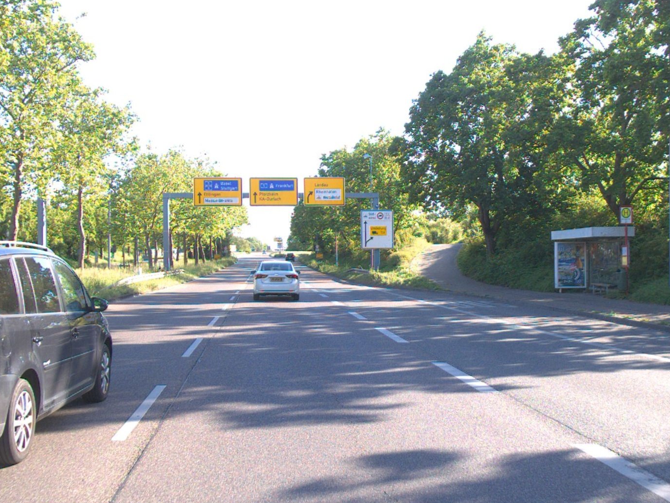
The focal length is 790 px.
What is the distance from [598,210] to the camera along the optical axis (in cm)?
3477

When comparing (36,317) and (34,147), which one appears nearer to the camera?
(36,317)

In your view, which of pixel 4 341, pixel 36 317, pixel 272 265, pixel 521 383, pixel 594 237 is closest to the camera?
pixel 4 341

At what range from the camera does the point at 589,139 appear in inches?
1120

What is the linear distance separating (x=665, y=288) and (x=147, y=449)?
21.6m

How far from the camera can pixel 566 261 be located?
32967mm

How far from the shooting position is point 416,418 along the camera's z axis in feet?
24.6

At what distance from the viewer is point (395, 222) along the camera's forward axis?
216 ft

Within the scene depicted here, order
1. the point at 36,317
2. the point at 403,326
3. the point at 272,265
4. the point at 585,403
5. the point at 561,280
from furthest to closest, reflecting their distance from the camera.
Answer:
the point at 561,280
the point at 272,265
the point at 403,326
the point at 585,403
the point at 36,317

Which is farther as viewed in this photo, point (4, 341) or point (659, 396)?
point (659, 396)

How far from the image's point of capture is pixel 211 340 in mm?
14581

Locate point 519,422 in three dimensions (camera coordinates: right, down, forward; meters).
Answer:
(1.73, 1.53, 7.34)

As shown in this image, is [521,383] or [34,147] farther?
[34,147]

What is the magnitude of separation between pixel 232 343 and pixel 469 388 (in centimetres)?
589

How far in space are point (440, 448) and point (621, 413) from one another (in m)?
2.52

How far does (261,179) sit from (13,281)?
5154 centimetres

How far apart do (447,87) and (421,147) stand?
120 inches

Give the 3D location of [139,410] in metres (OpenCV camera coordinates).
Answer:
(-1.91, 1.49, 7.82)

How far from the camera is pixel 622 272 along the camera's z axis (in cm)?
2738

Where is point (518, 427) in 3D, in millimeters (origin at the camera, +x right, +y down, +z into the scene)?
(1667, 1524, 7078)

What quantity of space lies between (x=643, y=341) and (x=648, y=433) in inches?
334

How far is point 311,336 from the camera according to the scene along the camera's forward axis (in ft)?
51.5

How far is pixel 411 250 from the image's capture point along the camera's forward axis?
184 ft
